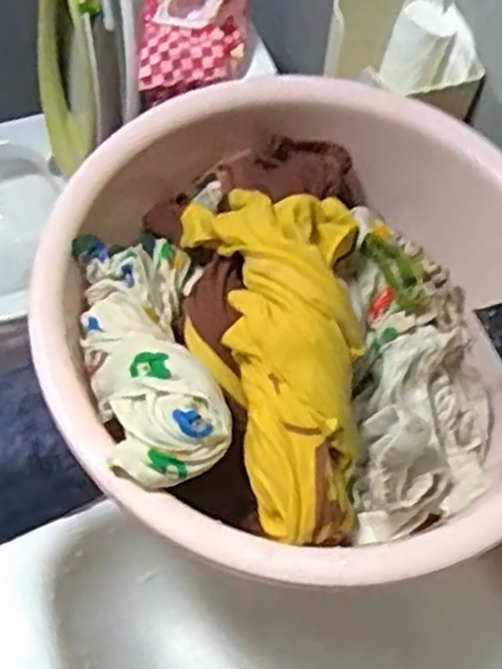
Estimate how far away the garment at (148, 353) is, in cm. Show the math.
Opposite edges: (91, 236), (154, 490)
Actual span ≈ 17.1 cm
Span in pixels = √((154 − 91)² + (490 − 236)²) = 262 px
Focal length ≈ 820 px
Depth = focal length × actual span / span in pixels = 820 × 17.1 / 262 = 53.5 cm
